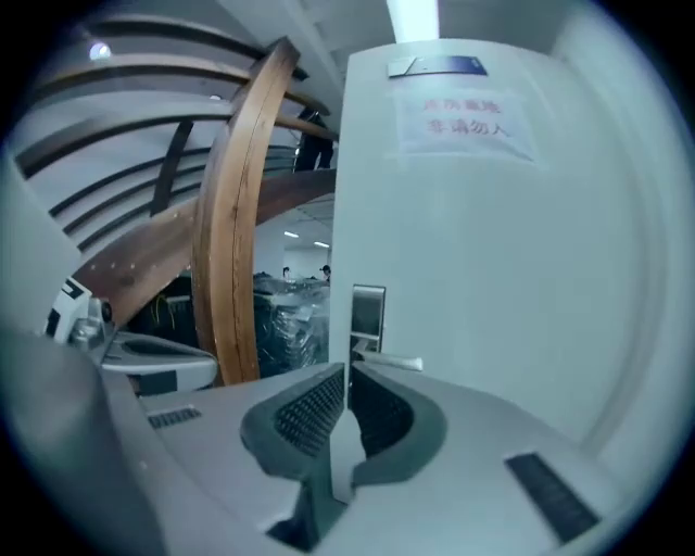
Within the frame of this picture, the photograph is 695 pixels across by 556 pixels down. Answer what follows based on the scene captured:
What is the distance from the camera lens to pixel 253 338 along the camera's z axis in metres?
0.487

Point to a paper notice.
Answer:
(462, 119)

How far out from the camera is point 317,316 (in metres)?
1.065

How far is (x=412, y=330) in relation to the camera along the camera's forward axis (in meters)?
0.282

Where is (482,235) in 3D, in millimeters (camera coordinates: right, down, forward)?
(231, -75, 234)

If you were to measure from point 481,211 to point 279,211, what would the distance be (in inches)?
31.86

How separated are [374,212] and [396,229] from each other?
0.190 ft

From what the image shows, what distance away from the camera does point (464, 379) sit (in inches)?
9.55

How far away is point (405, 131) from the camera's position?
274 millimetres

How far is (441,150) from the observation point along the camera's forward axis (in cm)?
25.0

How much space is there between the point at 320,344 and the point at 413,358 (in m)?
0.972

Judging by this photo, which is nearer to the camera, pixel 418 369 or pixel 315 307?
pixel 418 369

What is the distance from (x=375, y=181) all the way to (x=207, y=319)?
549 millimetres

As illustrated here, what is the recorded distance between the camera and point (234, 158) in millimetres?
355

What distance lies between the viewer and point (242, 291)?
45.0 centimetres

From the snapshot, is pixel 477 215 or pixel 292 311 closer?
pixel 477 215

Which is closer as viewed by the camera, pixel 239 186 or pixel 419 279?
pixel 419 279

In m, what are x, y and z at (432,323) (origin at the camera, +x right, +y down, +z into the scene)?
(0.148, 0.079, 0.269)
